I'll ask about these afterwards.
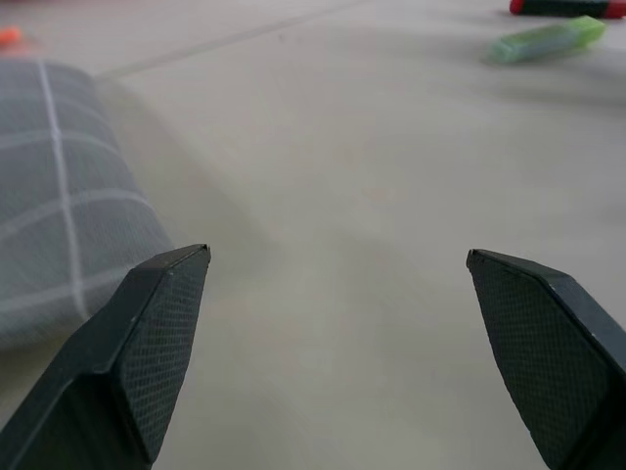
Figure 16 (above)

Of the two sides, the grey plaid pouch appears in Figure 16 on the left.
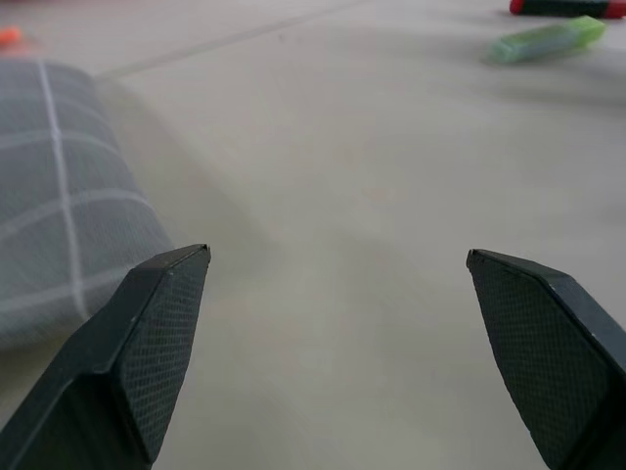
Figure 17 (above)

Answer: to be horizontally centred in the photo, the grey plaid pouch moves right.
